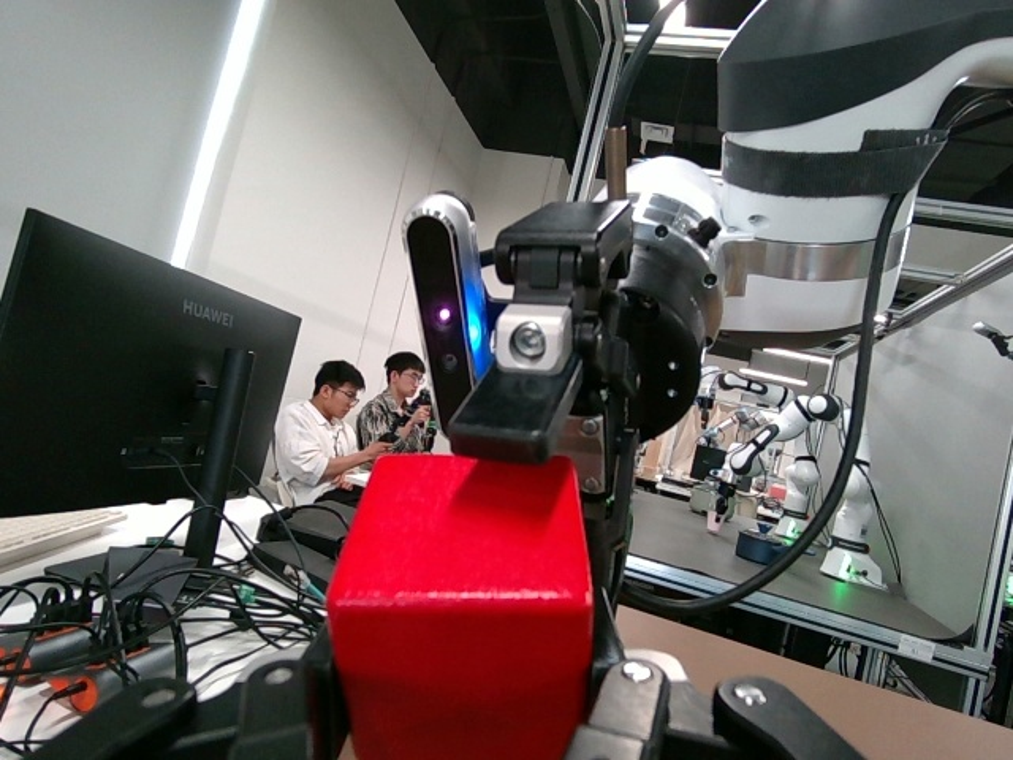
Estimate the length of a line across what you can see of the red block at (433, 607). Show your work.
Real size ≈ 4.6 cm
Edges: (328, 607), (592, 607)
Size in pixels = 592 - 328 = 264 px
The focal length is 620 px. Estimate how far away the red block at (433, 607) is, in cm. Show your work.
Depth = focal length · real size / size in pixels = 620 · 4.6 / 264 = 10.8 cm
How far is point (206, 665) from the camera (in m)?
0.64
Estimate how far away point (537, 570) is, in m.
0.11
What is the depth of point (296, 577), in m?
0.81
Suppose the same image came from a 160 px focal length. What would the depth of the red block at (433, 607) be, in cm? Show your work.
Depth = focal length · real size / size in pixels = 160 · 4.6 / 264 = 2.8 cm
